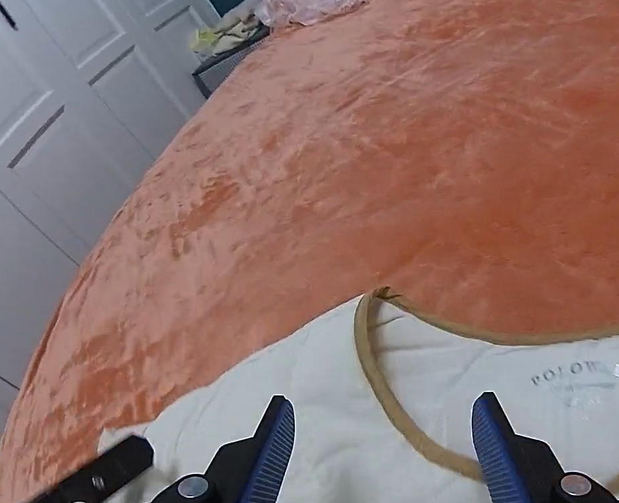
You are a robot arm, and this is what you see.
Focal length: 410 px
Please report the distance between the lens and the point at [163, 144]. (Unit: centimetres)
137.5 centimeters
How far off is the point at [542, 223] from whoever took this picture in centimetres?
19.5 centimeters
Given the point at [380, 351] and the point at [78, 118], return the one closer to the camera.
the point at [380, 351]
